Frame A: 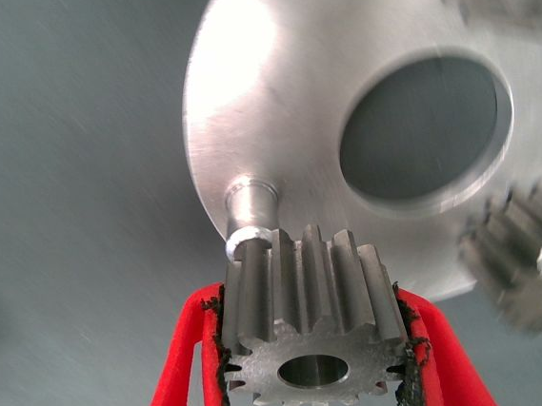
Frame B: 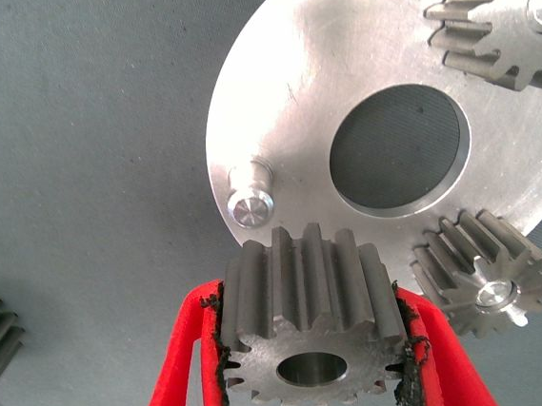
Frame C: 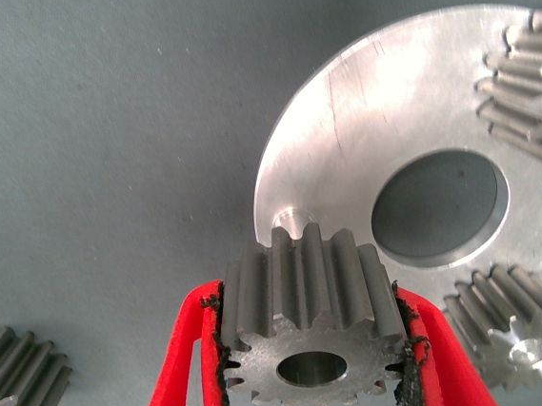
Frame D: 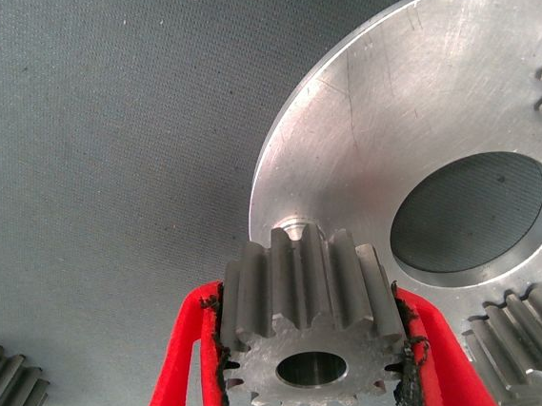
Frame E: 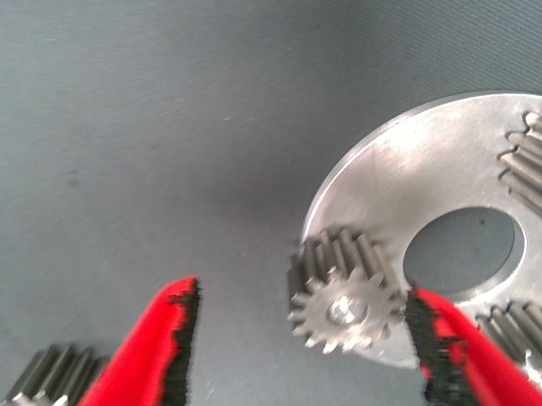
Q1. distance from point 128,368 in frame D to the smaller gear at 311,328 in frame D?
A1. The real-world distance between point 128,368 in frame D and the smaller gear at 311,328 in frame D is approximately 12.7 cm.

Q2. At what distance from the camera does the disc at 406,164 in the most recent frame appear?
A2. From where the picture was taken, the disc at 406,164 in the most recent frame is about 14.1 cm away.

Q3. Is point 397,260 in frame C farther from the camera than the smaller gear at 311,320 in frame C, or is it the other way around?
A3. Of point 397,260 in frame C and the smaller gear at 311,320 in frame C, the camera is farther from point 397,260 in frame C.

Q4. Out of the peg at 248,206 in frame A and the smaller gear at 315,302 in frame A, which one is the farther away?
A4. Looking at the peg at 248,206 in frame A and the smaller gear at 315,302 in frame A, the one further back is the peg.

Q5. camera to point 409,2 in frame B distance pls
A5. Relative to the camera, point 409,2 in frame B sits at a depth of 11.0 cm.

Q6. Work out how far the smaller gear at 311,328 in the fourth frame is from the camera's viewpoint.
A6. The distance from the camera to the smaller gear at 311,328 in the fourth frame comes out to 7.2 cm.

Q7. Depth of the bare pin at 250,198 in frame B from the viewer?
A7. The range from the camera to the bare pin at 250,198 in frame B is 12.0 cm.

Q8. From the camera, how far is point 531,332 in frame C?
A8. Seen from the camera, point 531,332 in frame C lies at a depth of 13.4 cm.

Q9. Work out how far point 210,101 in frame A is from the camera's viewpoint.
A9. The estimated depth of point 210,101 in frame A from the camera is 10.2 cm.

